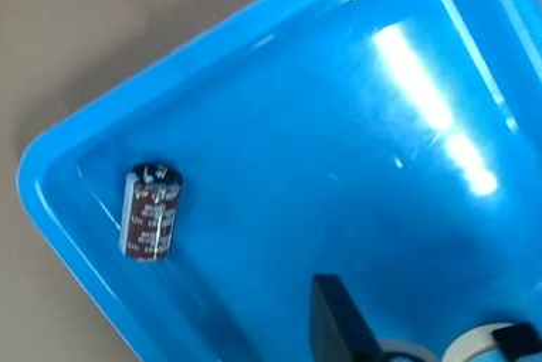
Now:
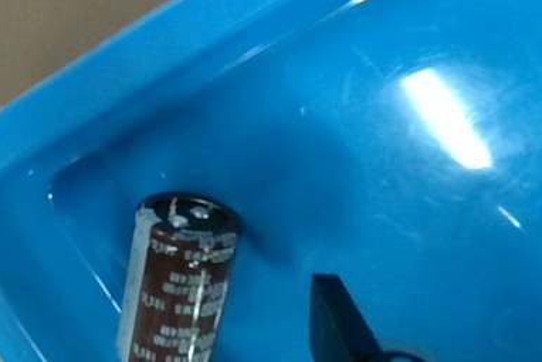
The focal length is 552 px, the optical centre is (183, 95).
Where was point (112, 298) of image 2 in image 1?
[114, 219]
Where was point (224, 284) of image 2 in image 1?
[173, 210]
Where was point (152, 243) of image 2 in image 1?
[135, 191]
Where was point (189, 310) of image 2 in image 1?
[155, 223]
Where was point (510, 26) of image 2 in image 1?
[318, 74]
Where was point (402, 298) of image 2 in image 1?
[271, 215]
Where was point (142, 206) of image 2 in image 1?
[129, 171]
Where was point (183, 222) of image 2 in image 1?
[151, 179]
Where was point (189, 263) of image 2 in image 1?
[154, 200]
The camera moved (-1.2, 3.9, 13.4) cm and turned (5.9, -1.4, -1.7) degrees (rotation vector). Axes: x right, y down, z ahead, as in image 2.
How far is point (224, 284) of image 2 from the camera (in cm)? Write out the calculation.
In image 1: (173, 210)
Lens distortion: small
With the camera's turn undone = (173, 210) rotated by (-5.9, 1.4, 1.7) degrees = (182, 271)
Parallax in x = 182 − 224 = -42 px
Pixels from centre = 182 − 183 = -1 px
Depth = (focal length × move right − pixels from centre × move ahead) ÷ parallax = (552 × (-1.2) − (-1) × 13.4) ÷ (-42) = (-662.4 − (-13.4)) ÷ (-42) = -649 ÷ (-42) = 15.5 cm
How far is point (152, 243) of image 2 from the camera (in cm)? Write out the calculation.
In image 1: (135, 191)
Lens distortion: small
With the camera's turn undone = (135, 191) rotated by (-5.9, 1.4, 1.7) degrees = (144, 249)
Parallax in x = 144 − 152 = -8 px, too small to triangulate
Depth ≈ 14.3 cm
